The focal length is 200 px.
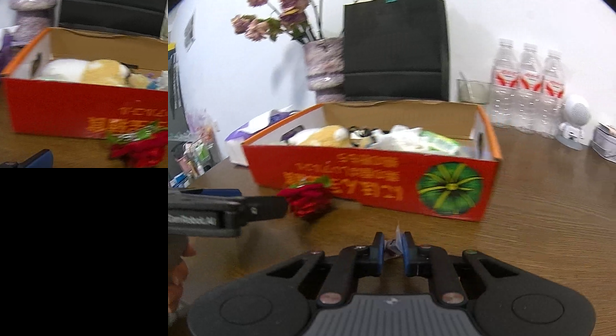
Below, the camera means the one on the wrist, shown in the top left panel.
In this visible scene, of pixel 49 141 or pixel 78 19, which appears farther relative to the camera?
pixel 78 19

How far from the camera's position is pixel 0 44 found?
27.6 cm

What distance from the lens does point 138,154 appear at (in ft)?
0.53

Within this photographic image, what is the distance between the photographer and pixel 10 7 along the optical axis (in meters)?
0.47

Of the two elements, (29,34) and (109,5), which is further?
(29,34)

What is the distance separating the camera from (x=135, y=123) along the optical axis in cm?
19.9

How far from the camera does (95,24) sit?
469 mm

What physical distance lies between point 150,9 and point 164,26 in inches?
4.42

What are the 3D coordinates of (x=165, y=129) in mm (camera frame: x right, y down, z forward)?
(76, 42, 170)

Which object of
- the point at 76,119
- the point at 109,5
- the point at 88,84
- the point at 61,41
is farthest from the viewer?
the point at 109,5

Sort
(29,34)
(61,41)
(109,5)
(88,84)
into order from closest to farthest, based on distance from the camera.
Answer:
(88,84) < (61,41) < (109,5) < (29,34)

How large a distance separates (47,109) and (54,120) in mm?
15

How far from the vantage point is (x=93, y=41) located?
15.30 inches

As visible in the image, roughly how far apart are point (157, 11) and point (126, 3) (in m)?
0.07

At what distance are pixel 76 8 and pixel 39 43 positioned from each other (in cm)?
19.7

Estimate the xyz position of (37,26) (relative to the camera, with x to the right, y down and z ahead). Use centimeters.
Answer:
(-12.6, -15.4, 49.8)

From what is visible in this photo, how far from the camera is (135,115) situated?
7.61 inches

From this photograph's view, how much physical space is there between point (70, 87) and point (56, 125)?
1.96 inches

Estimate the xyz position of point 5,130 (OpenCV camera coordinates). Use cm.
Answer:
(-9.5, 5.2, 21.8)

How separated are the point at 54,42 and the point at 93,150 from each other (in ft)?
0.83

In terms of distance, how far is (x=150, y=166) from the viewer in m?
0.17

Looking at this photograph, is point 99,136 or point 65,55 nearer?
point 99,136

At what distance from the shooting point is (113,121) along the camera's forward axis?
198 millimetres
